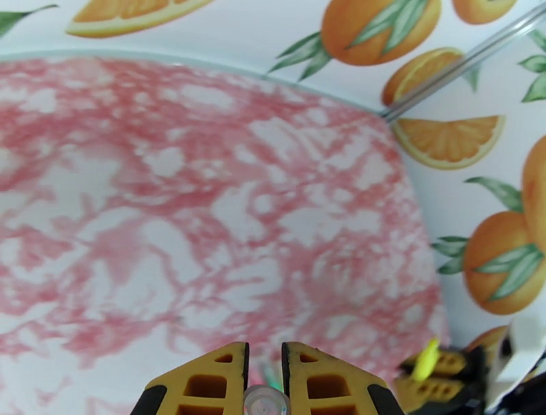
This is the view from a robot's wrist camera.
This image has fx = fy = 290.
(1) What depth would a depth sensor at the camera report for the point at (41,264)? (in inches)
Solution: 8.0
(2) The point at (368,160) is how far from the camera? (in inches)
Solution: 22.6
(3) From the camera's viewpoint, is the point at (95,230) closer in than the point at (400,211)? Return a boolean.
Solution: True
(4) Along the viewing direction, how far away is the point at (91,203)? (in inches)
Solution: 10.0
(5) Give the depth of the point at (390,212) relative to the camera. (in inches)
Solution: 21.9
(6) In three-dimensional space, how far apart are the point at (41,264) and the point at (368,160)? (in inches)
Solution: 23.0
